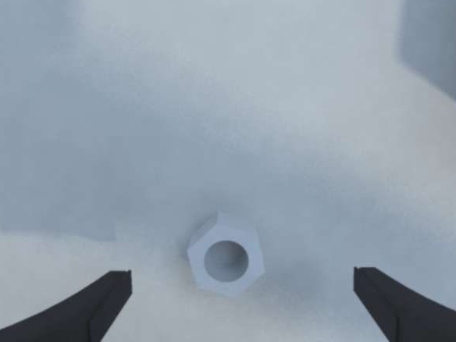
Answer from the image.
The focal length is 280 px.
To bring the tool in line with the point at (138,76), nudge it left.
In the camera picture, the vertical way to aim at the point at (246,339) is down.
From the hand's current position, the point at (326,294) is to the right.
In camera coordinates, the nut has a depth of eleven centimetres.
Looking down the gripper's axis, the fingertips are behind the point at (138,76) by two centimetres.
